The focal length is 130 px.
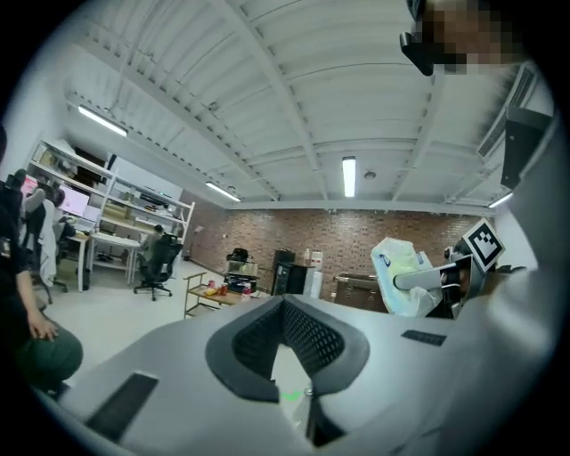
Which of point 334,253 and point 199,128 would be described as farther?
point 334,253

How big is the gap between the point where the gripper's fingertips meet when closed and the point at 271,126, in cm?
318.1

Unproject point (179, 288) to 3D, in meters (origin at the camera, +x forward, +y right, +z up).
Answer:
(3.250, -3.295, -1.869)

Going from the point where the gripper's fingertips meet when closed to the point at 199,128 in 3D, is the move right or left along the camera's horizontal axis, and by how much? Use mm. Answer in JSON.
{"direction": "left", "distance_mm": 1976}

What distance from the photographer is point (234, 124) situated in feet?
7.824

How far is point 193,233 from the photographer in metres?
7.774

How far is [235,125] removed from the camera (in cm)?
240.9

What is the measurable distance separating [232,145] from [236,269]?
3.188 m

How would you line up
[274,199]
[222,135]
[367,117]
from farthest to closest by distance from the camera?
[274,199]
[222,135]
[367,117]

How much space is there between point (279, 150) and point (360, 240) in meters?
3.671

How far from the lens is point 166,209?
3.710 meters

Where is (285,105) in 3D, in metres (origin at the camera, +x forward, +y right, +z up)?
(1.671, -0.023, 1.915)

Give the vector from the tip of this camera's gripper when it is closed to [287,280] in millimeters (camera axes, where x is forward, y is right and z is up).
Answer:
(1816, -3, -753)

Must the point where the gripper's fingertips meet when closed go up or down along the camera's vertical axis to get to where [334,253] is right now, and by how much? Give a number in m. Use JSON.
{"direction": "down", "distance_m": 0.830}

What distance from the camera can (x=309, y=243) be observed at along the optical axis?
15.682 ft

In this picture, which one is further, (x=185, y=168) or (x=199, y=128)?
(x=185, y=168)

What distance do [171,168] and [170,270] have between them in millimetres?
3655

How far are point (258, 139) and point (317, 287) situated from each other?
445.2 cm

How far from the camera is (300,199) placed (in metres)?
5.389

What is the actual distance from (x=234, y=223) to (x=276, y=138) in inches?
192.18

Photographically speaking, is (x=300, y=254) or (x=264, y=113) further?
(x=300, y=254)

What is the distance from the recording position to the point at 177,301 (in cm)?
252.5

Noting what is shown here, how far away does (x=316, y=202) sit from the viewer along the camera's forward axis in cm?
502.0

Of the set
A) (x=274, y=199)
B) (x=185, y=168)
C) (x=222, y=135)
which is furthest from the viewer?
(x=274, y=199)

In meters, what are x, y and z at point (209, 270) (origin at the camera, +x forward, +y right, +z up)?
(6.300, -4.056, -2.265)

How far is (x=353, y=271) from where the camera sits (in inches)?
155.84

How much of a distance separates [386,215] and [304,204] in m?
3.009
